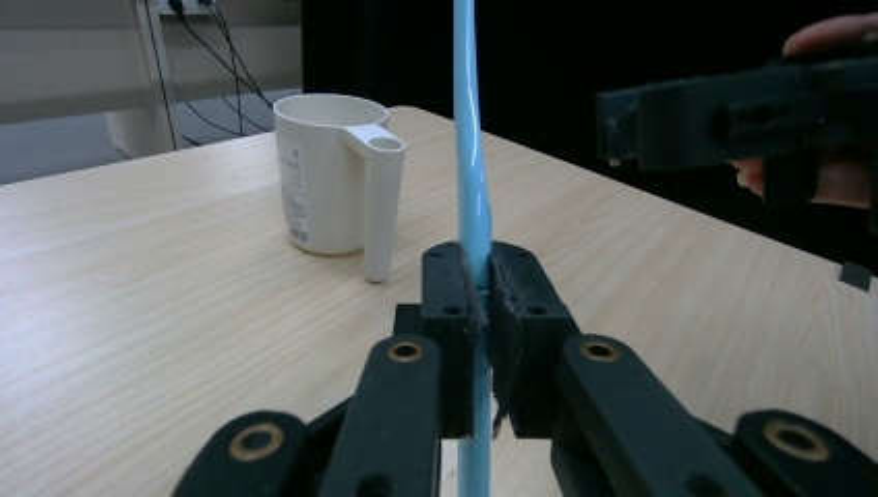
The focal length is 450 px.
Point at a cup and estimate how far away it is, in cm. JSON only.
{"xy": [340, 150], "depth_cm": 27.7}
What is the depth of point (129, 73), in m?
1.33
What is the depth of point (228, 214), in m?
0.36
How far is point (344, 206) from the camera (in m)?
0.30
